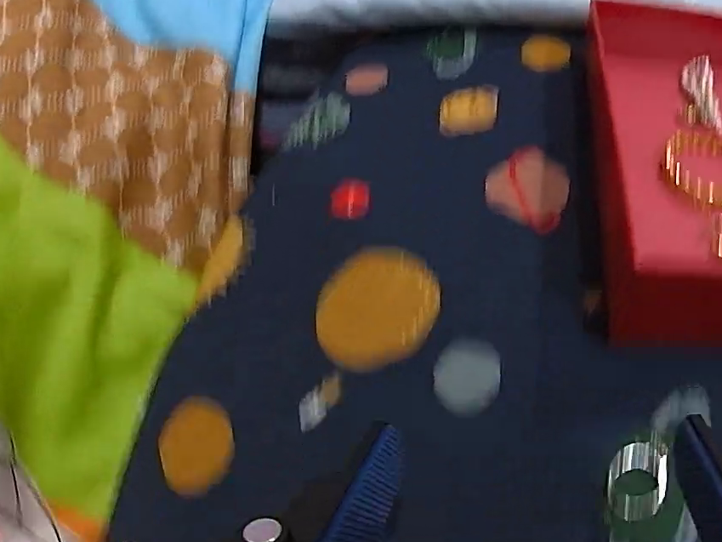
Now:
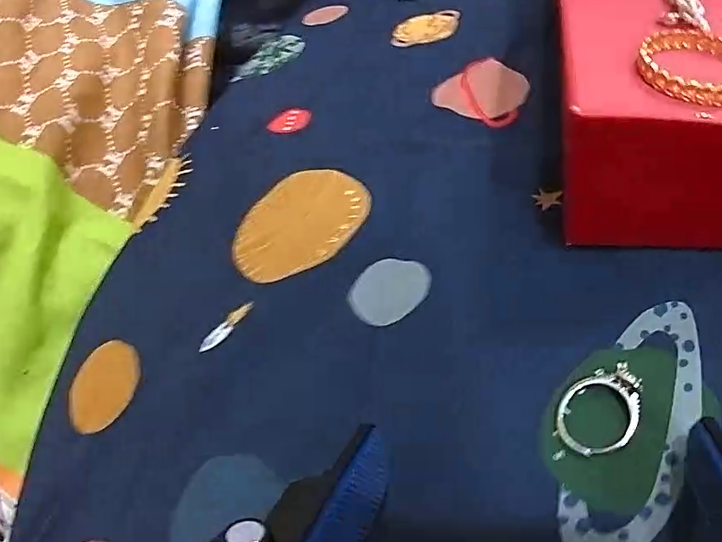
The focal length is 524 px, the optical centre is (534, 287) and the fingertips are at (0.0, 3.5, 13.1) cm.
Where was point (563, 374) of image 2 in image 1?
[610, 455]
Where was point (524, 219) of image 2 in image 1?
[573, 316]
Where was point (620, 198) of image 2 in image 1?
[659, 313]
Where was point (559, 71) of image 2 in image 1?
[597, 175]
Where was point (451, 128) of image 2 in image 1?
[503, 220]
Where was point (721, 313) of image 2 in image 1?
out of view
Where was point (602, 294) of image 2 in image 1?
[639, 389]
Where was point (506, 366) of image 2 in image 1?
[566, 448]
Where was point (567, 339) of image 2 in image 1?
[614, 429]
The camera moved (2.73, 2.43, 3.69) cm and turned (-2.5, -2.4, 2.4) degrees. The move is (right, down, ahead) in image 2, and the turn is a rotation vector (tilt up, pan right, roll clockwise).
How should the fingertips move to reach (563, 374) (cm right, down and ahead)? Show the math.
In image 1: (610, 455)
Lens distortion: small
Without the rotation = (610, 455) rotated by (2.5, 2.4, -2.4) degrees = (638, 427)
Disparity in x = 638 - 563 = 75 px
Pixels from centre = 638 - 534 = 104 px
Depth = (focal length * move right - pixels from centre * move ahead) / disparity = (524 * 2.73 - 104 * 3.69) / 75 = (1430.52 - 383.76) / 75 = 1046.76 / 75 = 14.0 cm
Right of the camera = (x - centre x) * depth / focal length = (563 - 534) * 14.0 / 524 = 0.8 cm
Down from the camera = (y - centre y) * depth / focal length = (374 - 287) * 14.0 / 524 = 2.3 cm
From the fingertips = (right, down, depth) - fingertips = (0.8, 2.3, 14.0) - (0.0, 3.5, 13.1) = (0.8, -1.2, 0.9) cm
Is that point where the fingertips would close? maybe
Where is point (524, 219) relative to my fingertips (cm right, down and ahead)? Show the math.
In image 1: (573, 316)
Lens distortion: small
Without the rotation = (573, 316) rotated by (2.5, 2.4, -2.4) degrees = (596, 291)
Disparity in x = 596 - 524 = 72 px
Pixels from centre = 596 - 534 = 62 px
Depth = (focal length * move right - pixels from centre * move ahead) / disparity = (524 * 2.73 - 62 * 3.69) / 72 = (1430.52 - 228.78) / 72 = 1201.74 / 72 = 16.7 cm
Right of the camera = (x - centre x) * depth / focal length = (524 - 534) * 16.7 / 524 = -0.3 cm
Down from the camera = (y - centre y) * depth / focal length = (219 - 287) * 16.7 / 524 = -2.2 cm
From the fingertips = (right, down, depth) - fingertips = (-0.3, -2.2, 16.7) - (0.0, 3.5, 13.1) = (-0.3, -5.7, 3.6) cm
Is that point where the fingertips would close? no
